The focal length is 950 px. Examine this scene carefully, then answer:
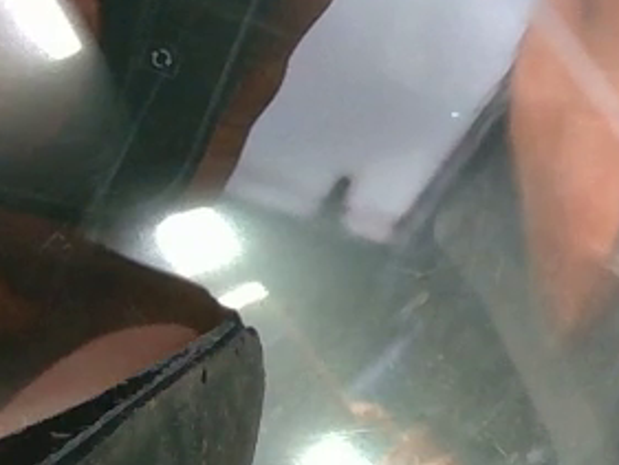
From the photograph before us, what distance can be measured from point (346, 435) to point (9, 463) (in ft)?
0.28

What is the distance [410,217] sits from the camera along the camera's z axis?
0.16 m

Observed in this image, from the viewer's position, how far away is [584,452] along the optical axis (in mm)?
212

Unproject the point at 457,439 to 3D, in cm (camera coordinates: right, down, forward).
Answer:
(3.0, 4.2, 19.0)

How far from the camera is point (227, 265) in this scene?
5.98 inches

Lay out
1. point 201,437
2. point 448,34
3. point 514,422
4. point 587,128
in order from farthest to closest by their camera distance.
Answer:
1. point 514,422
2. point 587,128
3. point 448,34
4. point 201,437

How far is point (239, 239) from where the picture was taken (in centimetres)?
15.1

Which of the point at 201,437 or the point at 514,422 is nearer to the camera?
the point at 201,437

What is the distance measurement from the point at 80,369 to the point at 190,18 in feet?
0.17

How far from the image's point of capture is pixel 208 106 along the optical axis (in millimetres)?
141

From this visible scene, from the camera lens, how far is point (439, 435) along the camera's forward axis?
187 millimetres

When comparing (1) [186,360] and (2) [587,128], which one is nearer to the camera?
(1) [186,360]

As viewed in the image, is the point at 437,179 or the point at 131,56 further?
the point at 437,179

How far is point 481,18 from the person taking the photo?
15.5 cm

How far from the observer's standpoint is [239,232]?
151 mm

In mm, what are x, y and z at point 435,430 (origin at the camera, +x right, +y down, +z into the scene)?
(25, 39, 187)

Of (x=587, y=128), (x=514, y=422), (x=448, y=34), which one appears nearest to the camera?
(x=448, y=34)

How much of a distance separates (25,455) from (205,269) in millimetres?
53

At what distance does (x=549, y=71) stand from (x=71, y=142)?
0.266 feet

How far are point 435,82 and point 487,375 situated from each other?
6.4 centimetres

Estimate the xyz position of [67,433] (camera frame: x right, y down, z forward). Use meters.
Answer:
(-0.024, 0.021, 0.107)

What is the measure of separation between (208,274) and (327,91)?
33 millimetres

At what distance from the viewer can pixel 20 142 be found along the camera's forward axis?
13.2cm
